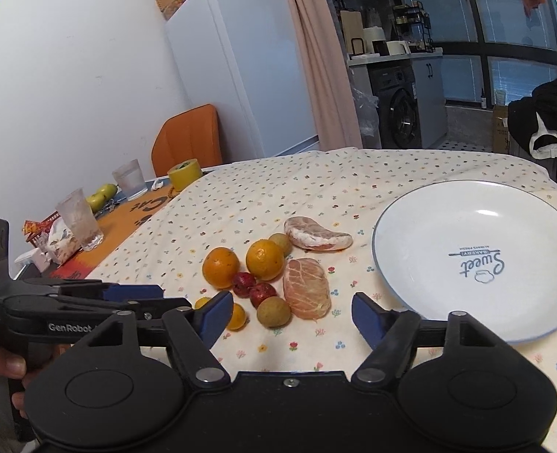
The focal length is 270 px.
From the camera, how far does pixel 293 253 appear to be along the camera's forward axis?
0.299m

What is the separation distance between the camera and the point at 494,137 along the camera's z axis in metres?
1.664

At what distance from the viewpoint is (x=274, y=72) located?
39.96 inches

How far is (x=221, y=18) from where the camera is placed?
80.4 centimetres

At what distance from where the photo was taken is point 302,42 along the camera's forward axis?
1.017 m

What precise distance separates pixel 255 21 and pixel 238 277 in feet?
3.564

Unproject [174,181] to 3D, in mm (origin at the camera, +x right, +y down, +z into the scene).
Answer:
(-246, -106, 609)

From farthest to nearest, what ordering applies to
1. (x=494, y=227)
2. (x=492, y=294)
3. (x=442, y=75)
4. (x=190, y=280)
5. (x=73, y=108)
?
(x=442, y=75), (x=73, y=108), (x=190, y=280), (x=494, y=227), (x=492, y=294)

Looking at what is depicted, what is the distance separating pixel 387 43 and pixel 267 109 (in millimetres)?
1228

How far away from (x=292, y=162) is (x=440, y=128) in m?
2.256

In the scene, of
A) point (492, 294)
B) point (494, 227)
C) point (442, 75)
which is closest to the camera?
point (492, 294)

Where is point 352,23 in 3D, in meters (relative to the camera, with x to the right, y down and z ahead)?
(0.432, -1.241, 1.287)

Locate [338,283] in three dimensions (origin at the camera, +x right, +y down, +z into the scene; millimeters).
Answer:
(55, 52, 243)

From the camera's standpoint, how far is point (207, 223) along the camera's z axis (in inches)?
16.24

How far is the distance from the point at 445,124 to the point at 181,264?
2.689m

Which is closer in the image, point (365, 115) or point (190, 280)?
point (190, 280)

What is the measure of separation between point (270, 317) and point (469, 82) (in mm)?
2810

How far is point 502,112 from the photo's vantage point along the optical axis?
5.029 feet

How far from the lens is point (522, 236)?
0.190m

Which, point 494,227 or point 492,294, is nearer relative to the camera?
point 492,294

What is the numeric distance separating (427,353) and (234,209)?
0.350 meters

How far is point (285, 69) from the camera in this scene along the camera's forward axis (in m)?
1.043

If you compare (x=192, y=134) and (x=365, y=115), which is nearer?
(x=192, y=134)
